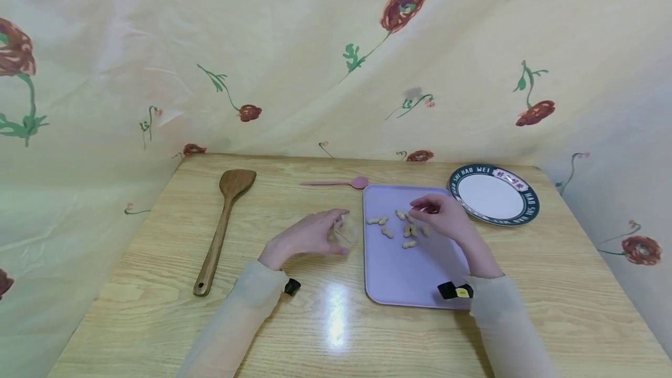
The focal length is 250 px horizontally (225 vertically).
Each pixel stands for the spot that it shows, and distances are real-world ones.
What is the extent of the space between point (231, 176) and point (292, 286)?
0.358 metres

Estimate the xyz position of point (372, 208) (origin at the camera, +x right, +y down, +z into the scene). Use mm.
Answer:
(105, 51, 584)

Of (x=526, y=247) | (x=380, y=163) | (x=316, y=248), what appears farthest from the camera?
(x=380, y=163)

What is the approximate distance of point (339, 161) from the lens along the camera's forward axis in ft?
2.302

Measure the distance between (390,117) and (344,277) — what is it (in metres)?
0.399

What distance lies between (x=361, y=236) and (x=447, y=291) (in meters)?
0.199

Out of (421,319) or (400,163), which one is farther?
(400,163)

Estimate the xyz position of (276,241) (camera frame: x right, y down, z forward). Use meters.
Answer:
(-0.089, 0.102, 0.433)

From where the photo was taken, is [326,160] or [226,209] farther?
[326,160]

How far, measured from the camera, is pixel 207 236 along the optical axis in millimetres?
556

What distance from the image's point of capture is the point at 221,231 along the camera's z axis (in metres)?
0.549

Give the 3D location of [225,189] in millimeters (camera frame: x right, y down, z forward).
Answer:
(-251, 2, 611)

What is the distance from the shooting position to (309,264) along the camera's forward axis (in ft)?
1.681

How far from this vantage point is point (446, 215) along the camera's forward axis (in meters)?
0.432

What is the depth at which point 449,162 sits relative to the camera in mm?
686

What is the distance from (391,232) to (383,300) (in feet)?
0.511

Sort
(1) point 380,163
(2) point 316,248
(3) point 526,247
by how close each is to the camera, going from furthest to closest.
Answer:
1. (1) point 380,163
2. (3) point 526,247
3. (2) point 316,248

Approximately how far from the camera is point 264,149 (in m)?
0.701

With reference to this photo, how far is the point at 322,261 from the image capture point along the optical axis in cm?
51.9

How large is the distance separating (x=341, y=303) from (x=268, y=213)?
27.3 centimetres

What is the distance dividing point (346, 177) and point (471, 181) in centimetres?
31.3

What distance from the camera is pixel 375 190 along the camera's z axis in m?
0.624
